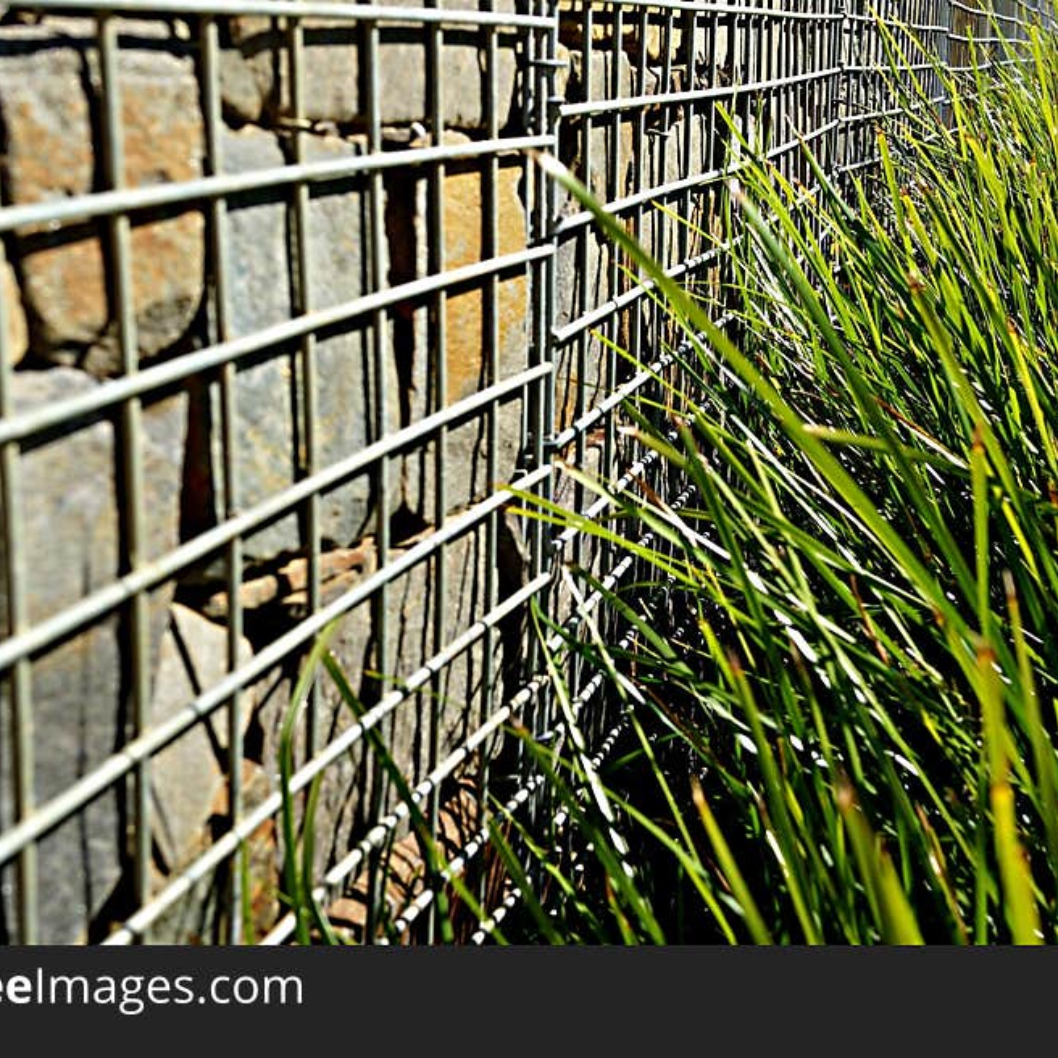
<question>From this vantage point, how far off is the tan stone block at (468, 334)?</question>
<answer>157 cm.</answer>
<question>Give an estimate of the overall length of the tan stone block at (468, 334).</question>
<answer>22 cm.</answer>
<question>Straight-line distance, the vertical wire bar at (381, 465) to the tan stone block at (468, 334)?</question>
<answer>18 cm.</answer>
